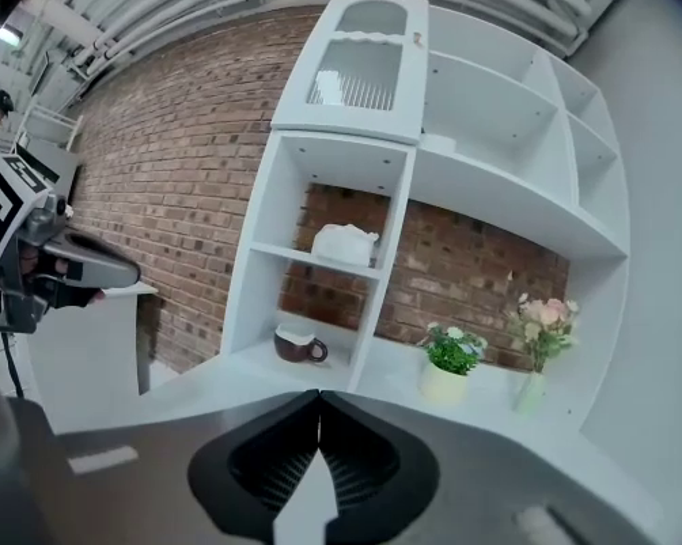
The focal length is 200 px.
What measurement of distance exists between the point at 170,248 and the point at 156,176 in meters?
0.41

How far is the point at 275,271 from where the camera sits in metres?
0.52

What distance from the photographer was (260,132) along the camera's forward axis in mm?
708

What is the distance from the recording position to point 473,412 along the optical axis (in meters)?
0.39

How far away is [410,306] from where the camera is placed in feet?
2.14

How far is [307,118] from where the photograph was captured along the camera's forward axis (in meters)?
0.36

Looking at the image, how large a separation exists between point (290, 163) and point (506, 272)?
76.2 centimetres

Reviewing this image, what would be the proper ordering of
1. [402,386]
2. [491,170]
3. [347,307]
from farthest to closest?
1. [347,307]
2. [402,386]
3. [491,170]

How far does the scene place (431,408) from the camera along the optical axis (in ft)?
1.25

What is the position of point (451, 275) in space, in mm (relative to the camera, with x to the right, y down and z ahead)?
(367, 5, 646)

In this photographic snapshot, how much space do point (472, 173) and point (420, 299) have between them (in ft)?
1.33

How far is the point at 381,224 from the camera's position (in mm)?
663

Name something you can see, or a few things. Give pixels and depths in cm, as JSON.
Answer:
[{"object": "small potted plant", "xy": [447, 358], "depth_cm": 45.2}, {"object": "dark-and-white cup", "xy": [295, 344], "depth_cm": 41.3}]

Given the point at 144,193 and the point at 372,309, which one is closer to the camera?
the point at 372,309

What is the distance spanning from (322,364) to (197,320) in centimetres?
60.6

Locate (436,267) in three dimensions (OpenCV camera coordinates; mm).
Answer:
(314, -21, 651)

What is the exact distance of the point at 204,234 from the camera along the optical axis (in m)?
0.72

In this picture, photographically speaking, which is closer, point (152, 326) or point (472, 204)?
point (472, 204)
